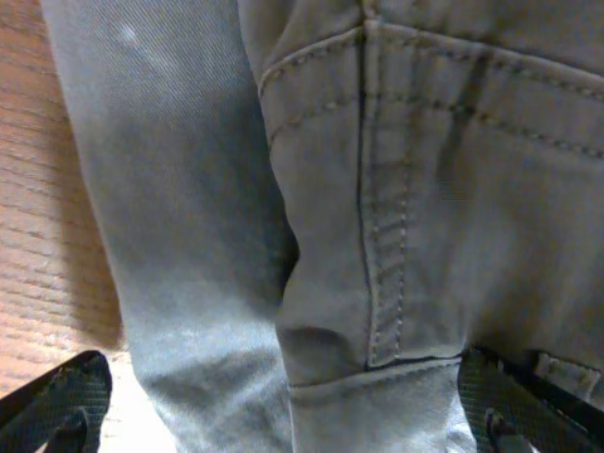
Operator: Does the direction the gripper faces take it within 4 centimetres of the grey cloth located at (468, 131)? (Y/N)
Robot: N.
Operator: How far in the gripper's pointing direction does the grey cloth located at (468, 131) lie beyond the fingertips? Use a full sentence.
Robot: The along-axis distance from the fingertips to the grey cloth located at (468, 131) works out to 1.0 centimetres.
